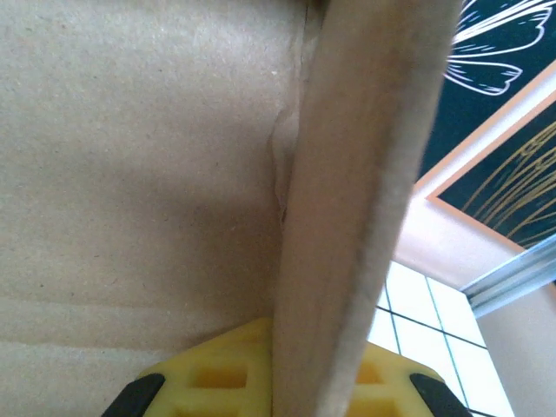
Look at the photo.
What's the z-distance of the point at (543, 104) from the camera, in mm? 386 mm
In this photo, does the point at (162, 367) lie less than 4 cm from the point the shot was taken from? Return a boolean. false
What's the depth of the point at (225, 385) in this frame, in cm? 6.7 cm
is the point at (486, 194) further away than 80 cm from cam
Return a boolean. false
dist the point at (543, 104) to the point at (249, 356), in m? 0.466 m
